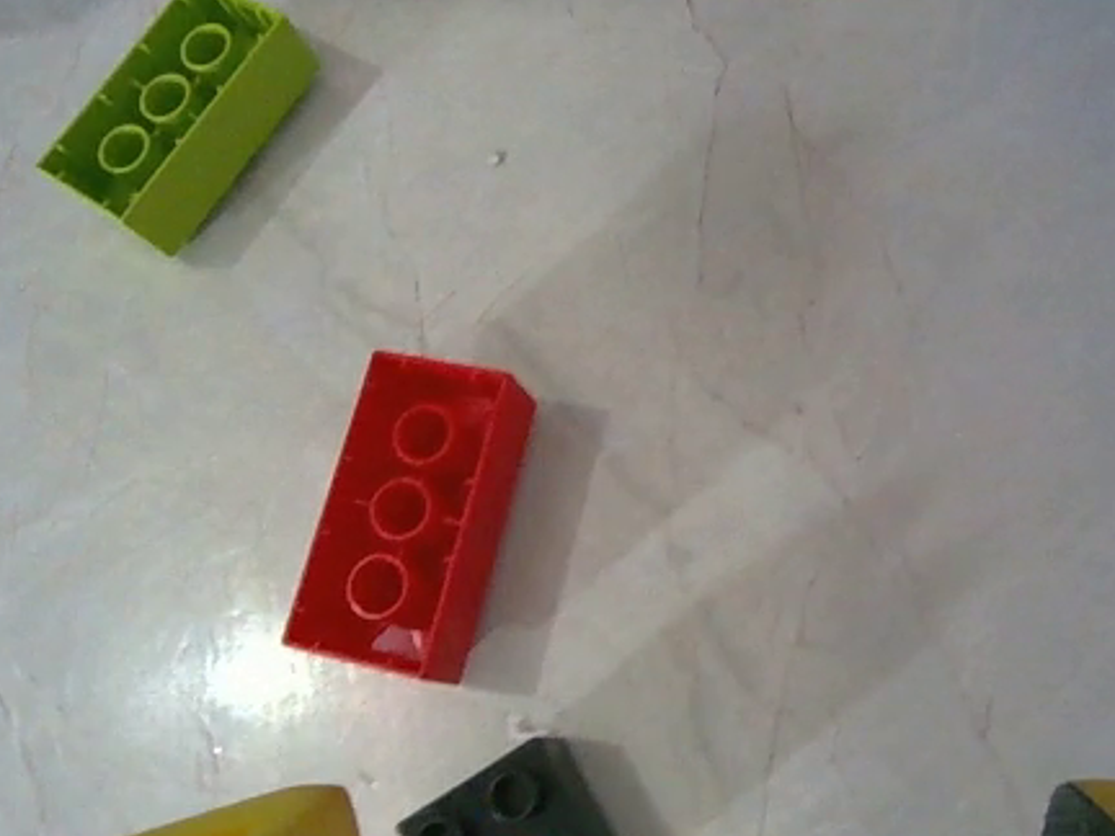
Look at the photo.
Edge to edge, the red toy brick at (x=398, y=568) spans 1.4 inches.
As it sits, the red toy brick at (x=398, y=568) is 1.0 inches tall.
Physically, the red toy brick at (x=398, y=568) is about 2.5 inches in length.
